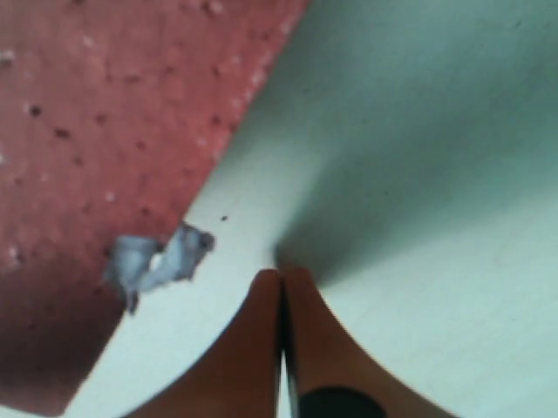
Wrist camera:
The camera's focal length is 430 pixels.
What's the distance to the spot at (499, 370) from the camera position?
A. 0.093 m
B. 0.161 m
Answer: B
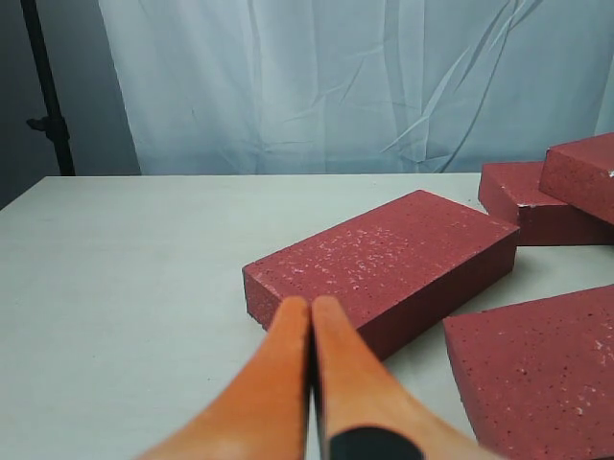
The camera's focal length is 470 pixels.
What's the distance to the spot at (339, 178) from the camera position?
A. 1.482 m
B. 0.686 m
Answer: B
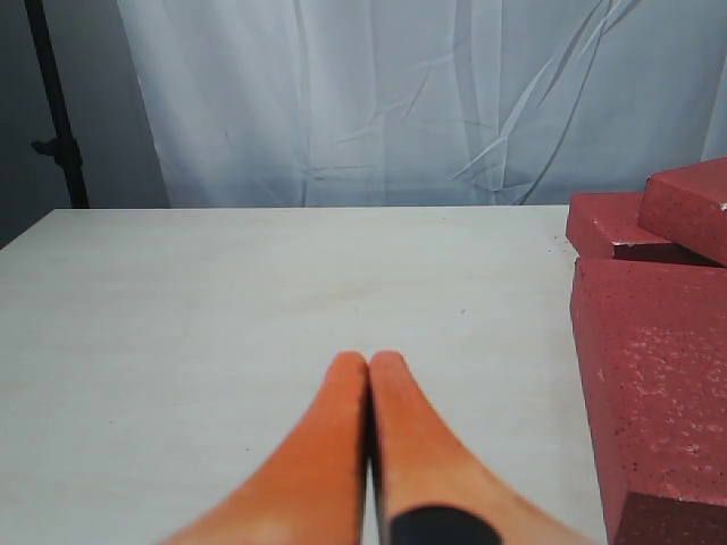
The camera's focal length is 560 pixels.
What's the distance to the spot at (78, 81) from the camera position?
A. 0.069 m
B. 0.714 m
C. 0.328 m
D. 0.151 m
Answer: B
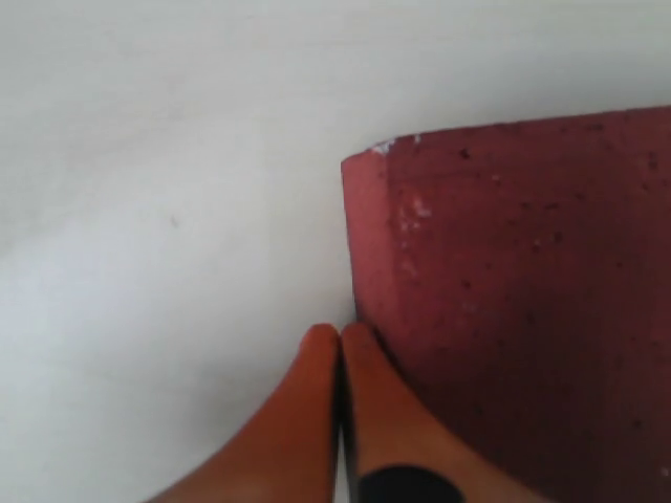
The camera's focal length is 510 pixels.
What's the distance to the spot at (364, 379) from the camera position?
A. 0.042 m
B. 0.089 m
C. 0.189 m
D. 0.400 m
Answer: B
